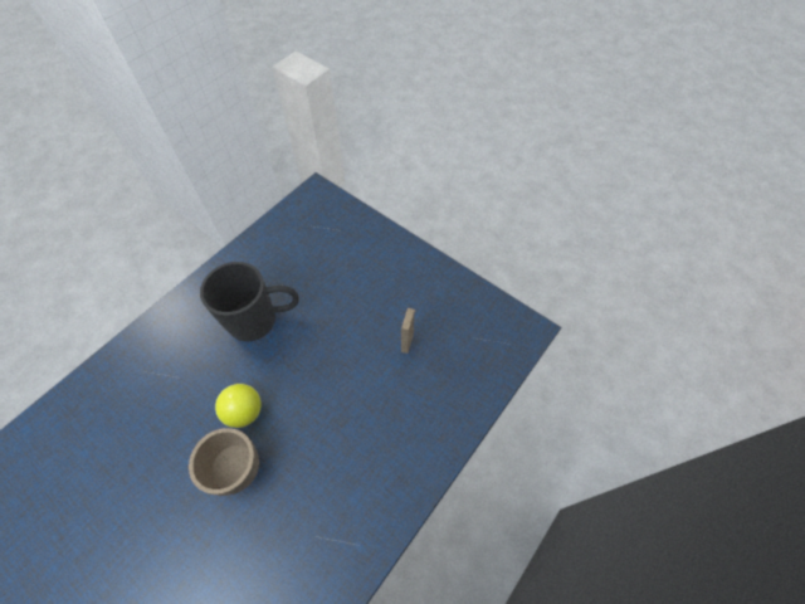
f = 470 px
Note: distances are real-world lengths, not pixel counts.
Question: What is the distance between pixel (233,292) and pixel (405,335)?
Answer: 11 in

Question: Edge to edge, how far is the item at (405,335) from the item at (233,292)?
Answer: 6 in

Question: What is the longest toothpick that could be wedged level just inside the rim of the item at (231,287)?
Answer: 3 in

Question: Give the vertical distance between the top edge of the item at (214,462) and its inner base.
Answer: 2 in

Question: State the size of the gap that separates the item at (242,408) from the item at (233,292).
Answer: 3 in

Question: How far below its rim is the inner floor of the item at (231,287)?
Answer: 4 in

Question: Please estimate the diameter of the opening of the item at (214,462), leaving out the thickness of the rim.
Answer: 3 in

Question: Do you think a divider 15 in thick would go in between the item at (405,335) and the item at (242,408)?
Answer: No

